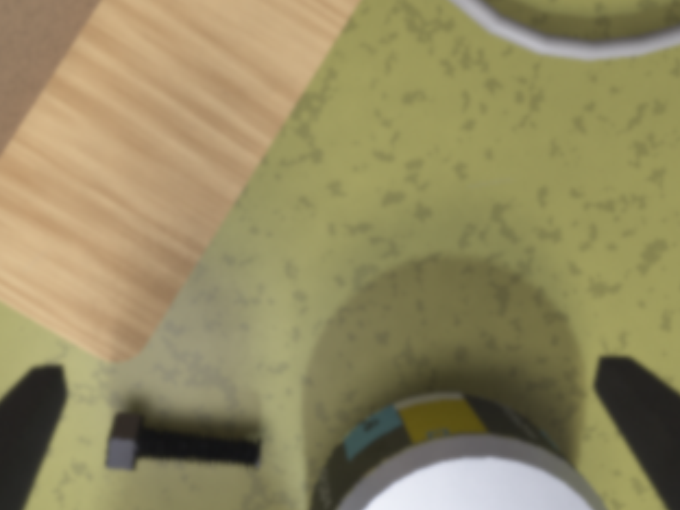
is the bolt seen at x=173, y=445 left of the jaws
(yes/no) Yes.
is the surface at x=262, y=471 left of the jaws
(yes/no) Yes.
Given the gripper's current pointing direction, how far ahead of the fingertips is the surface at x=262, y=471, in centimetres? 6.3 centimetres.
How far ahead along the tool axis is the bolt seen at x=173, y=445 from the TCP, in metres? 0.055 metres.
